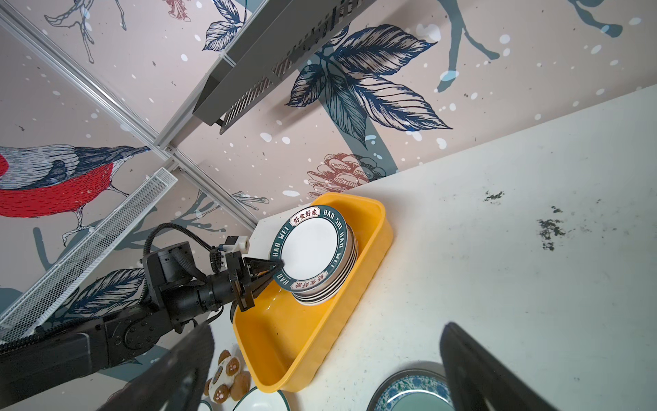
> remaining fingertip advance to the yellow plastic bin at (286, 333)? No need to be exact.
About 0.25 meters.
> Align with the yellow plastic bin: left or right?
Left.
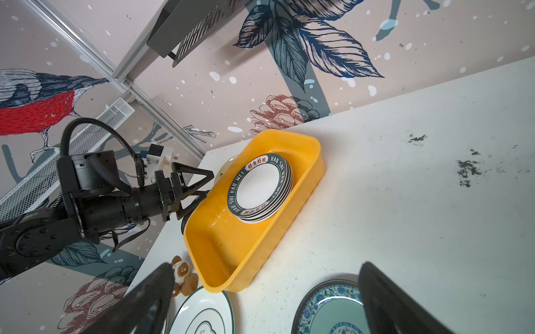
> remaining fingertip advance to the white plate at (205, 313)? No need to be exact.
About 0.15 meters.
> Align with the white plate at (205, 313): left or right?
Left.
